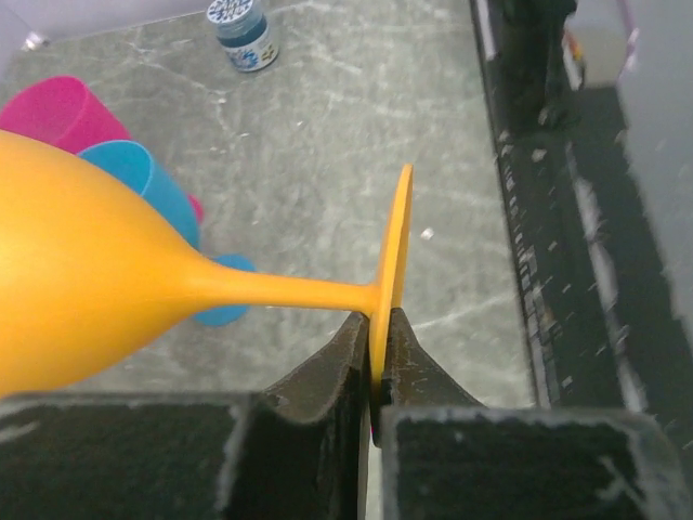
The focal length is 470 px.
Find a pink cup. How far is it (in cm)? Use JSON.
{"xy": [54, 113], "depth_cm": 39.4}
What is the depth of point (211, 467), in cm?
3.1
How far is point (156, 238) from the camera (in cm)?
12.2
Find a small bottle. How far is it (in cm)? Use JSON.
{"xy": [246, 22], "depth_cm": 54.1}
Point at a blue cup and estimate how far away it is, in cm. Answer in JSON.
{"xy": [121, 157], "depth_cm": 33.7}
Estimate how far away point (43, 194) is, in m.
0.109
